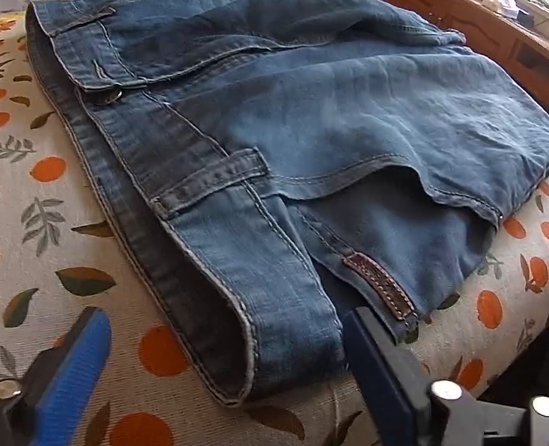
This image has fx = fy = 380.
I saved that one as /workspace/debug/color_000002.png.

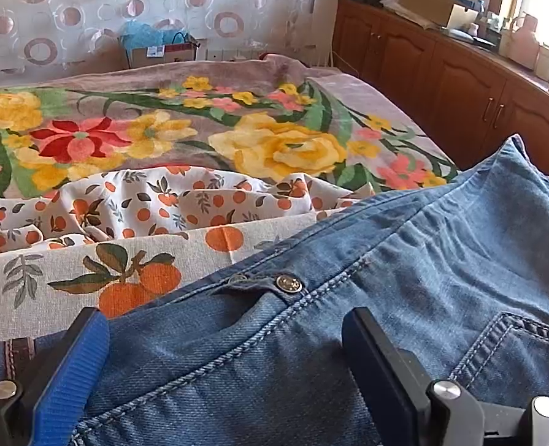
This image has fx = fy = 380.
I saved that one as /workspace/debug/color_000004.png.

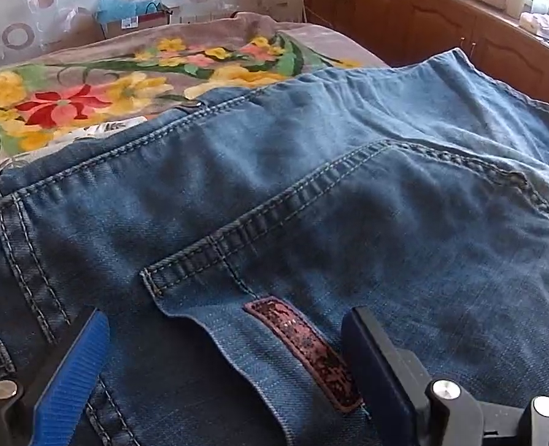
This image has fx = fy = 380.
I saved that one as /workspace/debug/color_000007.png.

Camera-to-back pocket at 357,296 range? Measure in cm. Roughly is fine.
12 centimetres
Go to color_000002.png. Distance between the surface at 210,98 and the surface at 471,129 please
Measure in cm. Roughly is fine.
20 centimetres
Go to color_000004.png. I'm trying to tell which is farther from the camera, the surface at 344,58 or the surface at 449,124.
The surface at 344,58
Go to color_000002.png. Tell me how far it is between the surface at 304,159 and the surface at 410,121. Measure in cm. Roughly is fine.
11 centimetres
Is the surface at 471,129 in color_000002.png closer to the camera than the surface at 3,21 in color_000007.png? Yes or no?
Yes
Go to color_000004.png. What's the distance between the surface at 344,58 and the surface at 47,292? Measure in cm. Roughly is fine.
207 centimetres
